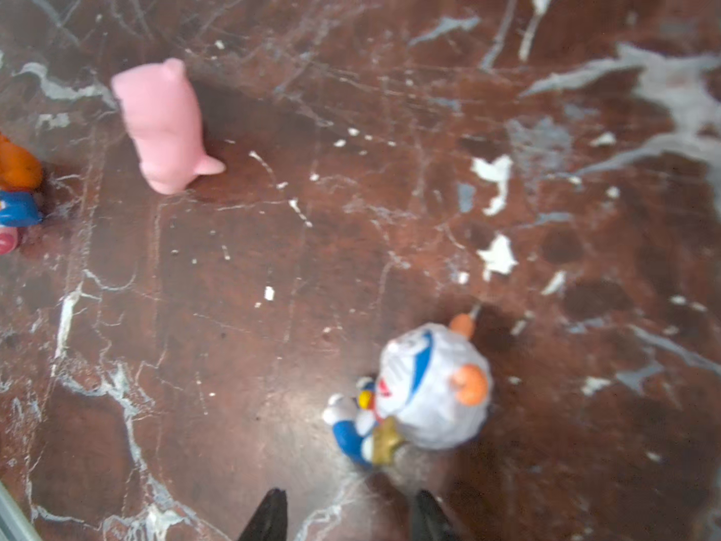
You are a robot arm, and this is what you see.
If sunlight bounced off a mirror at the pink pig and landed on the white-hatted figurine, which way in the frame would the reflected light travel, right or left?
right
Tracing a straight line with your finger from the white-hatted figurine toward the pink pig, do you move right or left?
left
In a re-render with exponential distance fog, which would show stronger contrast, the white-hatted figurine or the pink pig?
the white-hatted figurine
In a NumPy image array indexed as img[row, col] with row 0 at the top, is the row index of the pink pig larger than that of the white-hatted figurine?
no
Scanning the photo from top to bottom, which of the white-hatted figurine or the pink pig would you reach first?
the pink pig
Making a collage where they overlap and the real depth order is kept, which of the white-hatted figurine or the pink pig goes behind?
the pink pig
